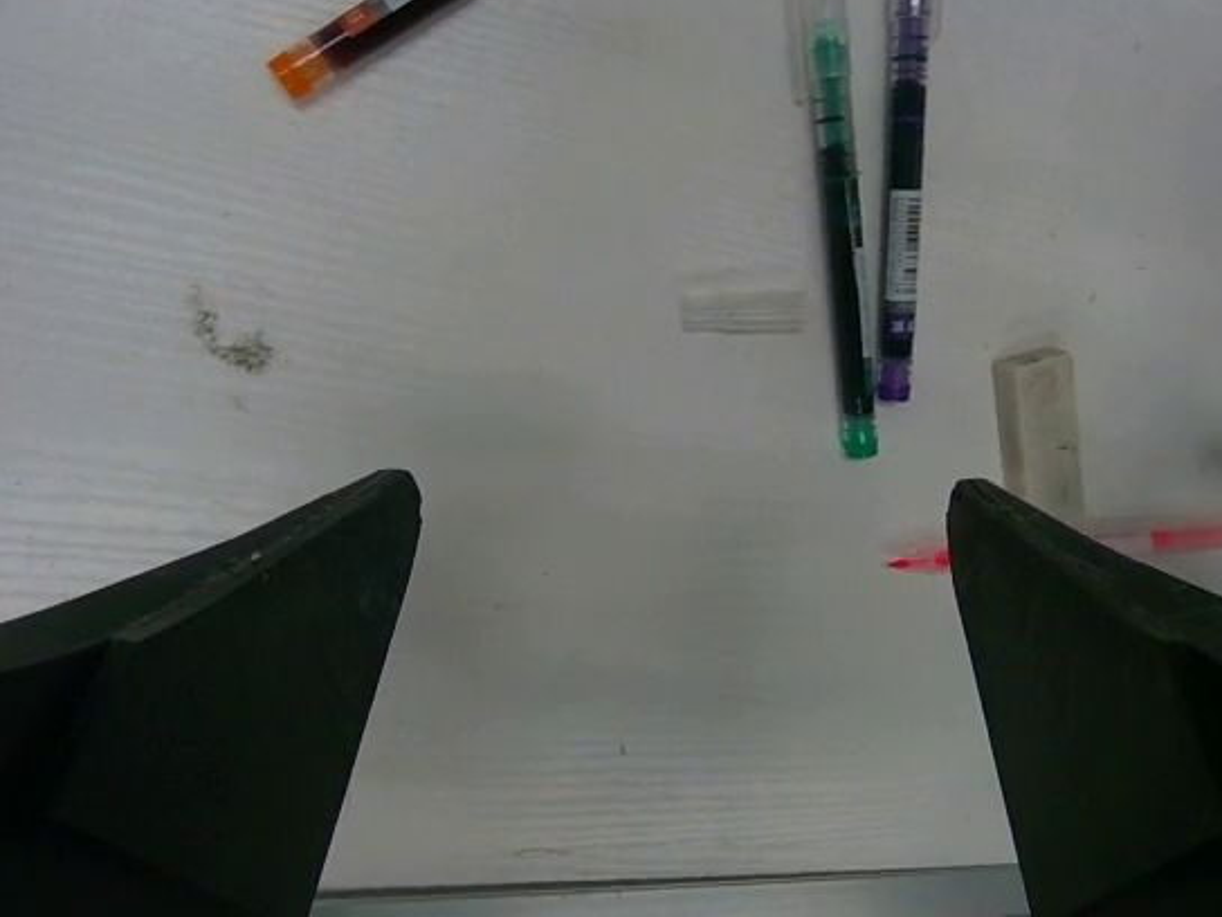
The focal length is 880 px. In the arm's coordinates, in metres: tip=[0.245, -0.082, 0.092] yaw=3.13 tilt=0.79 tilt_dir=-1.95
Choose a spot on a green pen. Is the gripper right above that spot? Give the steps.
Green pen: at (816, 7)
Where the gripper would land: (582, 409)
Error right in the picture ~ 0.061 m
Error up in the picture ~ 0.102 m
Picture right, in the arm's axes = (cos(yaw), sin(yaw)) = (cos(3.13), sin(3.13)) = (-1.000, 0.012)
Picture up, in the arm's axes = (-sin(yaw), cos(yaw)) = (-0.012, -1.000)
Move = error right * picture right + error up * picture up = 0.061 * (-1.000, 0.012) + 0.102 * (-0.012, -1.000) = (-0.062, -0.101) m
Target = tip + move = (0.245, -0.082) + (-0.062, -0.101) = (0.183, -0.183) m
Length of the move = sqrt((-0.062)**2 + (-0.101)**2) = 0.119 m
Lined up (within 0.02 m)? 0.119 >= 0.02, so no
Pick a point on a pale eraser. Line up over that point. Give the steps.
Pale eraser: at (1036, 394)
Where the gripper would land: (582, 409)
Error right in the picture ~ 0.130 m
Error up in the picture ~ 0.000 m
Picture right, in the arm's axes = (cos(yaw), sin(yaw)) = (cos(3.13), sin(3.13)) = (-1.000, 0.012)
Picture up, in the arm's axes = (-sin(yaw), cos(yaw)) = (-0.012, -1.000)
Move = error right * picture right + error up * picture up = 0.130 * (-1.000, 0.012) + 0.000 * (-0.012, -1.000) = (-0.130, 0.002) m
Target = tip + move = (0.245, -0.082) + (-0.130, 0.002) = (0.115, -0.080) m
Length of the move = sqrt((-0.130)**2 + 0.002**2) = 0.130 m
Lined up to begin with (within 0.02 m)? 0.130 >= 0.02, so no
